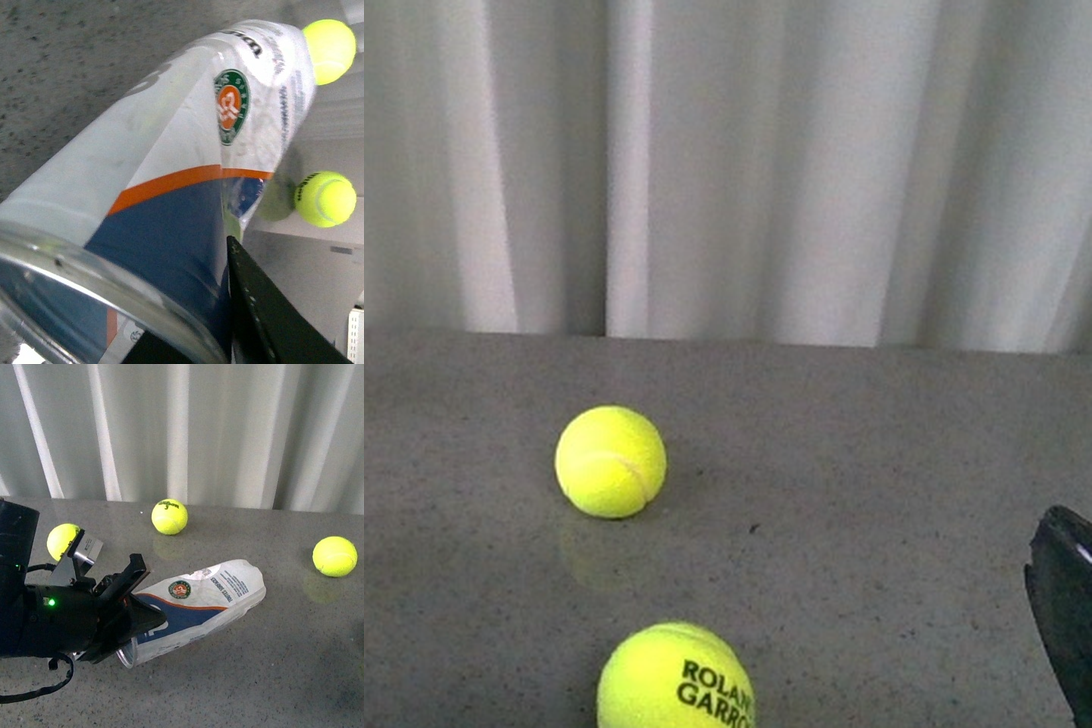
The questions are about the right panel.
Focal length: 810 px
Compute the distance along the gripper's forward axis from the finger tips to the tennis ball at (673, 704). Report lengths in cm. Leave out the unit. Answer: 13.3
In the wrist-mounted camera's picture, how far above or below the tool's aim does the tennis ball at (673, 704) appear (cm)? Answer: down: 22.1
